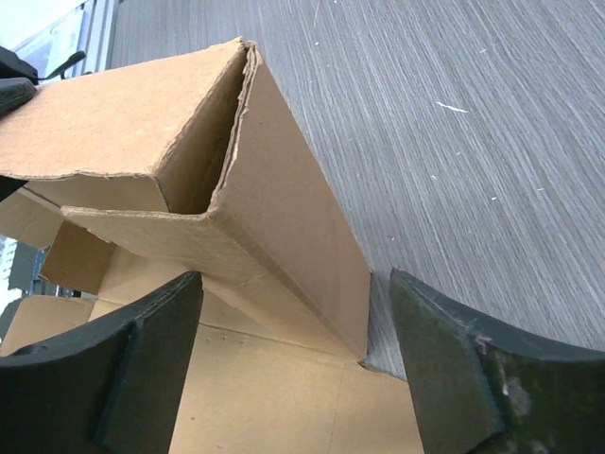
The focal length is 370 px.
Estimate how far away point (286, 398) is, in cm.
24.6
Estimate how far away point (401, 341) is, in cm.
13.4
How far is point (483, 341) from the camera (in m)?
0.076
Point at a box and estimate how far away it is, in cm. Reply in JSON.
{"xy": [180, 158], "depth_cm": 8.7}
